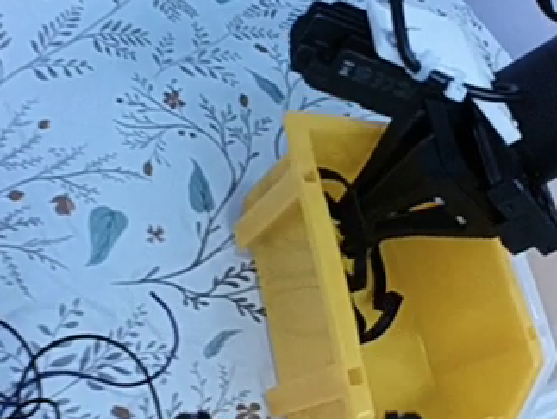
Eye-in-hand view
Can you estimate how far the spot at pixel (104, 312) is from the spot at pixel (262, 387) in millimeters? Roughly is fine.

87mm

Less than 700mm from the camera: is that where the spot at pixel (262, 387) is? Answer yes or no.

Yes

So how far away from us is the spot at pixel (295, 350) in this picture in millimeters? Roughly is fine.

274mm

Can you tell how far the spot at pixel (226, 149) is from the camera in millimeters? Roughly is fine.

343mm

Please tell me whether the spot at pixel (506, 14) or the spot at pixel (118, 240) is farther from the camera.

The spot at pixel (506, 14)

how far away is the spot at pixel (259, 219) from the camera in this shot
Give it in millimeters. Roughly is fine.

290mm

